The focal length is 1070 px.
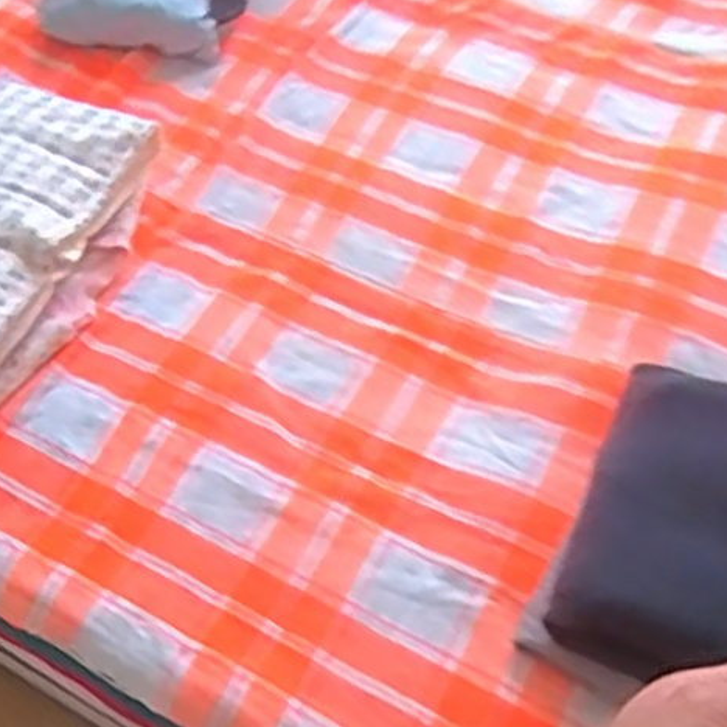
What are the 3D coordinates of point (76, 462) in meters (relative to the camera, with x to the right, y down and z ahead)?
(-0.285, 0.098, 1.039)

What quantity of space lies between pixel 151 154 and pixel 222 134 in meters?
0.12

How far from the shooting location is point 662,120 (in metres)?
1.30

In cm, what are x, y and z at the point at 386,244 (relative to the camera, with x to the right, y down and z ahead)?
(2.3, -13.4, 120.4)

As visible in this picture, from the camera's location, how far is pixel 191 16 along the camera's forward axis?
52.68 inches

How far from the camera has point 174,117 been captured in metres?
1.29

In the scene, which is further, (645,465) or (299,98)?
(299,98)

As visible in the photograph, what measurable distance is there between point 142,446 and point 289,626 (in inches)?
9.13

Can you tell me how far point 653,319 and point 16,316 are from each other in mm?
644

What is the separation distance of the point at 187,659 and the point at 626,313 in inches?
21.99

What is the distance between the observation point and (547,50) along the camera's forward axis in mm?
1375

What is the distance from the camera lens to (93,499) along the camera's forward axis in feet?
3.34

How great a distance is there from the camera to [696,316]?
1.12 m

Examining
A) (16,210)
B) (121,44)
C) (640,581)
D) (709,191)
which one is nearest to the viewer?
(640,581)

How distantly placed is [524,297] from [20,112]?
604mm

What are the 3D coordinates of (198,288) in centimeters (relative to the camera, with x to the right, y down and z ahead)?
(-18.8, -8.5, 119.0)

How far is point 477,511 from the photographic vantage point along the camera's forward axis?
101.1 cm

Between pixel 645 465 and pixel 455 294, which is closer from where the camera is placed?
pixel 645 465

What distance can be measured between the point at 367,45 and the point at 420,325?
453 millimetres

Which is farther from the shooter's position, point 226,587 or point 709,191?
point 709,191

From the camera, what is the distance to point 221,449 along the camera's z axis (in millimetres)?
1050

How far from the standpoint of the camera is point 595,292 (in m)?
1.15

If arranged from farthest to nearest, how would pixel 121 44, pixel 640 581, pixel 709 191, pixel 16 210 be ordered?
pixel 121 44
pixel 709 191
pixel 16 210
pixel 640 581
